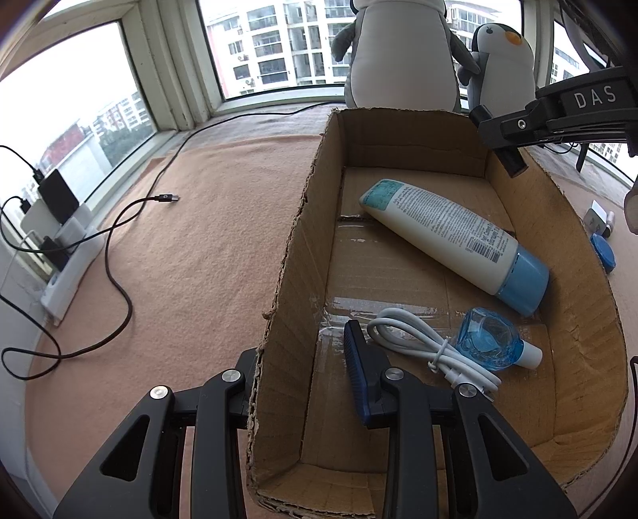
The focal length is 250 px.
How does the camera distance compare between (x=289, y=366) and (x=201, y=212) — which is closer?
(x=289, y=366)

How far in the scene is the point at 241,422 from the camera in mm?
66

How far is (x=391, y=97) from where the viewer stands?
26.4cm

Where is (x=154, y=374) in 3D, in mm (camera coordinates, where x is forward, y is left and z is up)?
(129, 108, -73)

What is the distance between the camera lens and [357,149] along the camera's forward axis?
0.696 feet

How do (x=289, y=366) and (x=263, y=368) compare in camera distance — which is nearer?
(x=263, y=368)

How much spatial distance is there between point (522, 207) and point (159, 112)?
0.598 meters

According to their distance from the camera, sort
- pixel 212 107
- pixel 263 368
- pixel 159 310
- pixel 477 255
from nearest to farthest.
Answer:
1. pixel 263 368
2. pixel 477 255
3. pixel 159 310
4. pixel 212 107

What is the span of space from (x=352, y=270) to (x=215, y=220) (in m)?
0.135

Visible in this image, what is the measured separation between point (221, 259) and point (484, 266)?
0.596 ft

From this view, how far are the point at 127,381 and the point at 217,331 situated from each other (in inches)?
3.44

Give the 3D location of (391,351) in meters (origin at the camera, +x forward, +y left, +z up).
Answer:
(0.119, -0.040, -0.045)

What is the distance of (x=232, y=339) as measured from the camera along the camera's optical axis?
14.1cm

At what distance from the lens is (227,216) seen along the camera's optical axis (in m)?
0.210

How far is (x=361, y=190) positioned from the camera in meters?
0.200

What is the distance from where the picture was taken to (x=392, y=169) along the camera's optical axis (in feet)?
0.713

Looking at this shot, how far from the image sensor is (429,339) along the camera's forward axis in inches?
4.02

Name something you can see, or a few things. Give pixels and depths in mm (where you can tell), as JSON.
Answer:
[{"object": "loose black cable", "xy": [107, 251]}, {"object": "peach blanket", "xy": [191, 248], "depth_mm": 193}, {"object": "small blue bottle", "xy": [491, 339], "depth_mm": 98}, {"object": "coiled white cable", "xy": [431, 347]}, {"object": "cardboard box", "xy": [295, 280], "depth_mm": 98}, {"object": "blue cap", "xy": [524, 282], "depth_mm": 104}]
